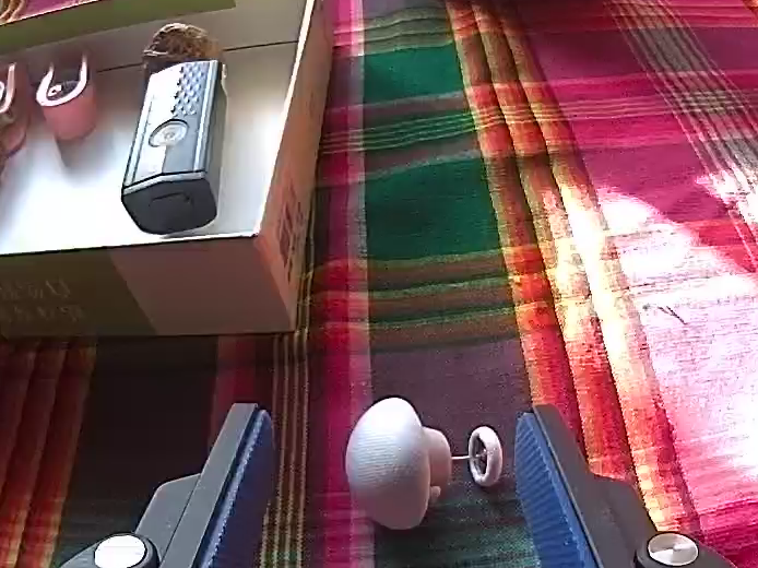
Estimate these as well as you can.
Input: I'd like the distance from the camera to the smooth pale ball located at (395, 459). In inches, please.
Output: From where the picture was taken, the smooth pale ball located at (395, 459) is about 4.6 in away.
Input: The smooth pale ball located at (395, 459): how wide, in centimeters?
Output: The physical width of the smooth pale ball located at (395, 459) comes out to 2.0 cm.
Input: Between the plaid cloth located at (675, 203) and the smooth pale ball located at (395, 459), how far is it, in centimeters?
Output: The plaid cloth located at (675, 203) lies at a distance from the smooth pale ball located at (395, 459) of about 11.7 cm.
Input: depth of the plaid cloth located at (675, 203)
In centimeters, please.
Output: The plaid cloth located at (675, 203) is at a depth of 18.3 cm.
